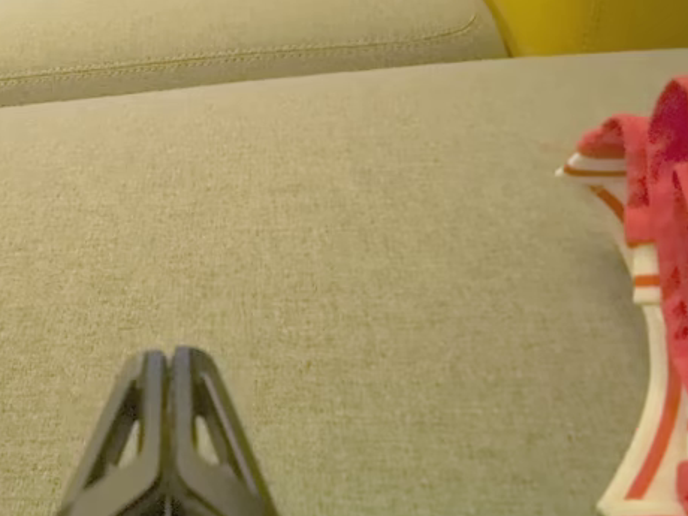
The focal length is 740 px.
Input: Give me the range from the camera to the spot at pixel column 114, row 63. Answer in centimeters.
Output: 63.3 centimeters.
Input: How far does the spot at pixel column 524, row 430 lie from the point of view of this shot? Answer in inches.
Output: 8.5 inches.
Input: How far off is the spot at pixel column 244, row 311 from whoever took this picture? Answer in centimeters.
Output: 25.2 centimeters.
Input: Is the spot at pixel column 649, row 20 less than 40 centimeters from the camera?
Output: No.
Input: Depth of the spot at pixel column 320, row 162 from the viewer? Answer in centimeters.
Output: 33.9 centimeters.
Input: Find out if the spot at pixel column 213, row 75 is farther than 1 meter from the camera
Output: No.
